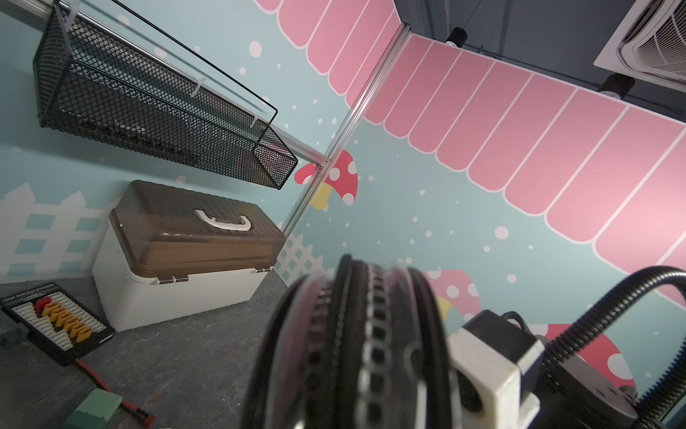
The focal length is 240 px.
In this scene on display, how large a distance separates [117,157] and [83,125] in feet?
0.725

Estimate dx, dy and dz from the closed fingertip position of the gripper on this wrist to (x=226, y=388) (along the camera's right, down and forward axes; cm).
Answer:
(-23.5, 28.0, 37.4)

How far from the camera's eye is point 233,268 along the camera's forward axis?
55.9cm

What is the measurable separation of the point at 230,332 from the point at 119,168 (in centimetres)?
40.4

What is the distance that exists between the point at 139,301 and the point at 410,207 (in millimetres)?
674

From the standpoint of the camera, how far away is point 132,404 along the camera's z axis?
37.1cm

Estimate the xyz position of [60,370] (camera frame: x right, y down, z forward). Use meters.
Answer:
(-0.424, 0.225, 0.357)

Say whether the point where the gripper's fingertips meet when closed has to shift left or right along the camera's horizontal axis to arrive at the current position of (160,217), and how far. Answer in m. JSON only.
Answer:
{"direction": "left", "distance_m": 0.326}

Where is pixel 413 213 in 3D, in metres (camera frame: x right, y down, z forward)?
(0.211, 0.014, 0.746)

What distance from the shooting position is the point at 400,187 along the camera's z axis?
30.62 inches

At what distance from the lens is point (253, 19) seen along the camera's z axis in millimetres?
510

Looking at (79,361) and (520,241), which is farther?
(520,241)

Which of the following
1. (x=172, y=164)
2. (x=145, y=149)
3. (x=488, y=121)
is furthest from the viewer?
(x=488, y=121)

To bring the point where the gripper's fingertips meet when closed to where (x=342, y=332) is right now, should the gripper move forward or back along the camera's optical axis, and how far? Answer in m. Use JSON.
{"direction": "back", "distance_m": 0.028}

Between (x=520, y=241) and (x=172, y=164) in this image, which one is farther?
(x=520, y=241)

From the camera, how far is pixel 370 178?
2.735 ft

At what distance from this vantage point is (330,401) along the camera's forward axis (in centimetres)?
5.8

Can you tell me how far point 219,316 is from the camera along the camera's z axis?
0.598m

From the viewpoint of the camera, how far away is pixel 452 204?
0.699 m

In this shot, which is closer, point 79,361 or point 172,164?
point 79,361

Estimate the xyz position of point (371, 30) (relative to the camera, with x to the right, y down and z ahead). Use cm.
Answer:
(7.9, -52.6, 75.9)

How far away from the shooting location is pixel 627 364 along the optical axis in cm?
50.0

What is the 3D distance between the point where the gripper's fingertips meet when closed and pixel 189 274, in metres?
0.484

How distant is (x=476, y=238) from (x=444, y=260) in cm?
10.2

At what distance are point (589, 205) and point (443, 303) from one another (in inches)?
16.01

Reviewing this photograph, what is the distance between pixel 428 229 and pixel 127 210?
0.710 meters

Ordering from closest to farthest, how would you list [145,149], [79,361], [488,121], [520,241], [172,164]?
[145,149] < [79,361] < [172,164] < [520,241] < [488,121]
